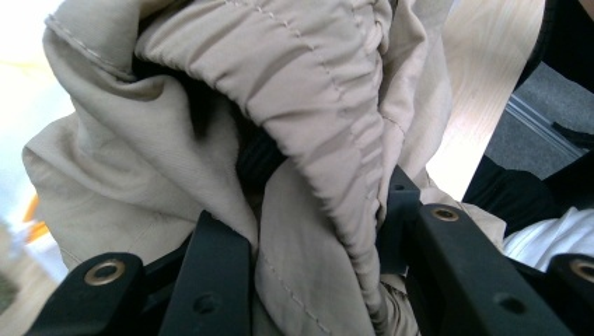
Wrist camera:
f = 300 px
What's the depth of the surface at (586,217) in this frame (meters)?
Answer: 0.282m
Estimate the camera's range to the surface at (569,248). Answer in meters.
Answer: 0.253m
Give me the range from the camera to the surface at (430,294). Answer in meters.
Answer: 0.068m
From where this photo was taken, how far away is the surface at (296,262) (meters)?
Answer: 0.067m
